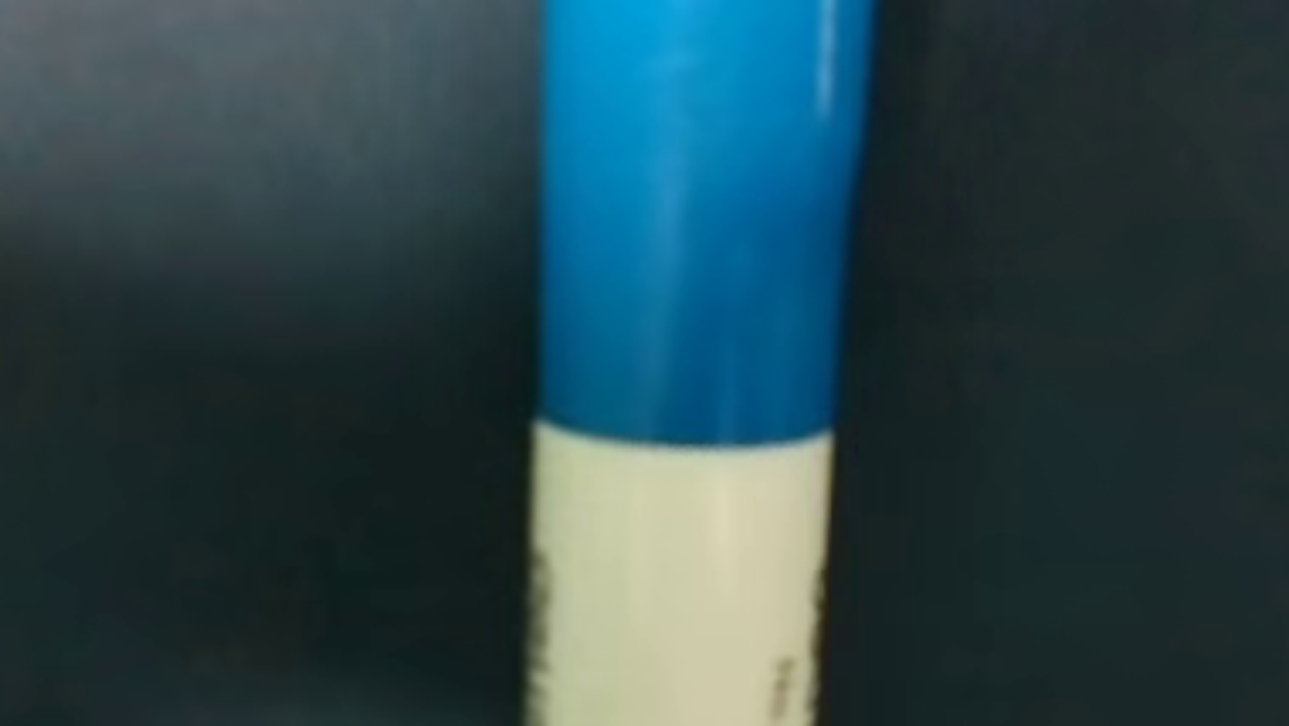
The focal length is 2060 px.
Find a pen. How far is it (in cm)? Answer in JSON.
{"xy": [676, 608], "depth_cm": 10.4}
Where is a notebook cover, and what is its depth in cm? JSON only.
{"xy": [11, 164], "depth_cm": 11.6}
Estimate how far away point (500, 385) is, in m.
0.12
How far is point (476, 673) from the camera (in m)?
0.12
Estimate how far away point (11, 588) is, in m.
0.12
